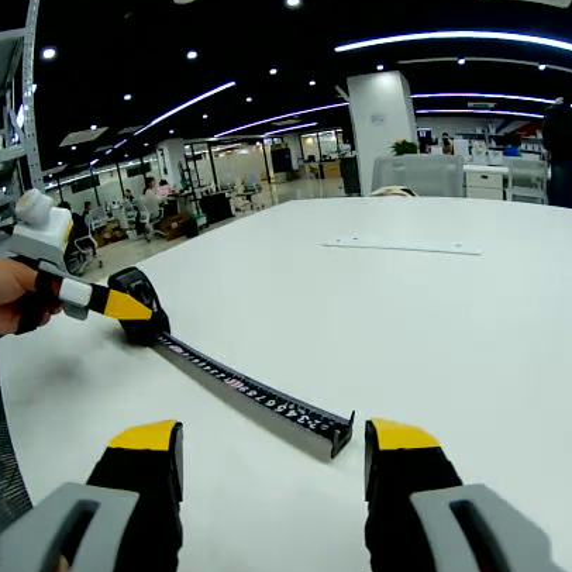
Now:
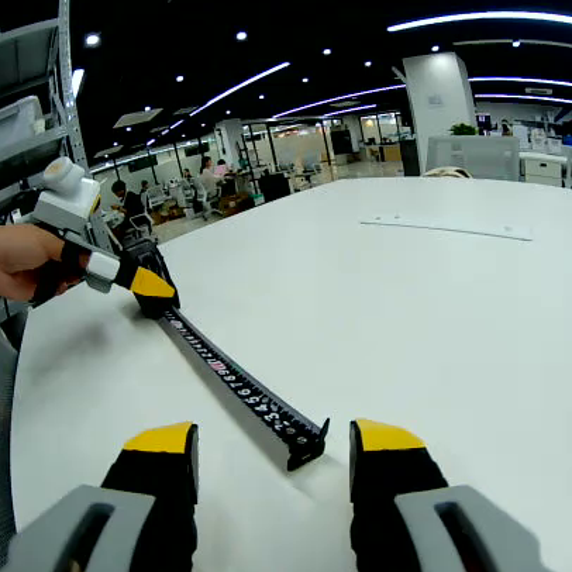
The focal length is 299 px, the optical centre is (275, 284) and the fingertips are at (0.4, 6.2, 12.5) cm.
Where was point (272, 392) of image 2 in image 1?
[297, 398]
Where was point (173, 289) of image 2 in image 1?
[155, 313]
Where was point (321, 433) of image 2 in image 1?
[352, 424]
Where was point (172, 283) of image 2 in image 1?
[158, 308]
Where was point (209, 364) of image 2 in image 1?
[226, 383]
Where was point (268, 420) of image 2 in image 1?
[301, 422]
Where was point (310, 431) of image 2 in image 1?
[340, 424]
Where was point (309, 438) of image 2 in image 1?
[341, 430]
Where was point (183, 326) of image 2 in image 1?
[184, 350]
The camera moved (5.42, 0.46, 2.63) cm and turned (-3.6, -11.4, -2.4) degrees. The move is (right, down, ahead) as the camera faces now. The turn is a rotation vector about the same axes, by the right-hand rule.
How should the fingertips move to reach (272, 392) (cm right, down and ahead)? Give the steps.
Match in image 1: (297, 398)
Lens distortion: small
Corrected for the turn = (297, 398) rotated by (3.6, 11.4, 2.4) degrees = (353, 382)
Shift in x = 353 − 272 = 81 px
Pixels from centre = 353 − 275 = 78 px
Depth = (focal length × move right − pixels from centre × move ahead) / shift = (299 × 5.42 − 78 × 2.63) / 81 = (1620.58 − 205.14) / 81 = 1415.44 / 81 = 17.5 cm
Right of the camera ≈ -0.2 cm
Down from the camera ≈ 6.6 cm
From the fingertips = (right, down, depth) − fingertips = (-0.2, 6.6, 17.5) − (0.4, 6.2, 12.5) = (-0.6, 0.4, 5.0) cm
Between the fingers? no
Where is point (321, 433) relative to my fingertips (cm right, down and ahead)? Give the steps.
Match in image 1: (352, 424)
Lens distortion: large, but it mostly cancels out here
Corrected for the turn = (352, 424) rotated by (3.6, 11.4, 2.4) degrees = (410, 415)
Shift in x = 410 − 321 = 89 px
Pixels from centre = 410 − 275 = 135 px
Depth = (focal length × move right − pixels from centre × move ahead) / shift = (299 × 5.42 − 135 × 2.63) / 89 = (1620.58 − 355.05) / 89 = 1265.53 / 89 = 14.2 cm
Right of the camera ≈ 2.4 cm
Down from the camera ≈ 7.8 cm
From the fingertips = (right, down, depth) − fingertips = (2.4, 7.8, 14.2) − (0.4, 6.2, 12.5) = (2.0, 1.6, 1.7) cm
Between the fingers? no
